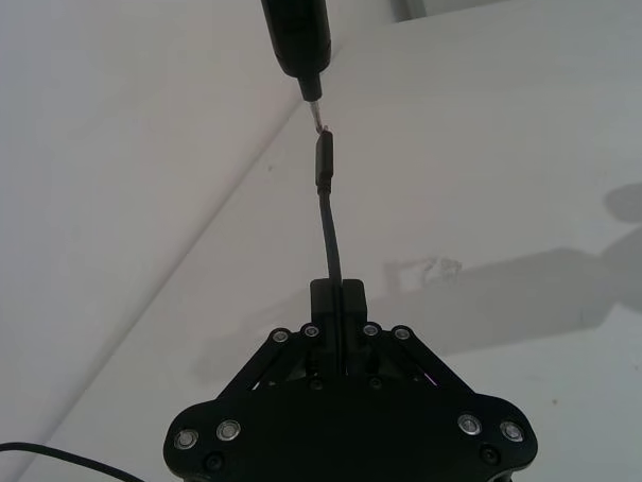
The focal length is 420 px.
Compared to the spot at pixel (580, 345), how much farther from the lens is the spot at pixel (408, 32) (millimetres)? About 484 millimeters.
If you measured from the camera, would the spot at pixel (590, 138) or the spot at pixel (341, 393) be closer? The nearer one is the spot at pixel (341, 393).
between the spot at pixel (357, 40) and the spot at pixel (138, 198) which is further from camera The spot at pixel (357, 40) is farther.
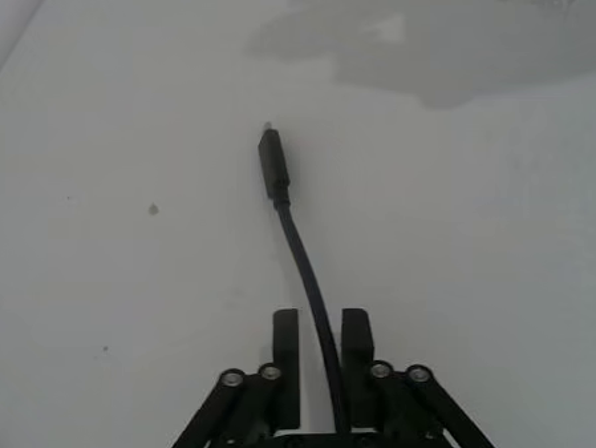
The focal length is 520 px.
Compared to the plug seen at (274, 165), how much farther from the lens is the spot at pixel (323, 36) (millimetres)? About 38 millimeters.
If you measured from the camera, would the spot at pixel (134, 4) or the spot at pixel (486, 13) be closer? The nearer one is the spot at pixel (486, 13).
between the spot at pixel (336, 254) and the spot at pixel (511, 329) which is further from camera The spot at pixel (336, 254) is farther.
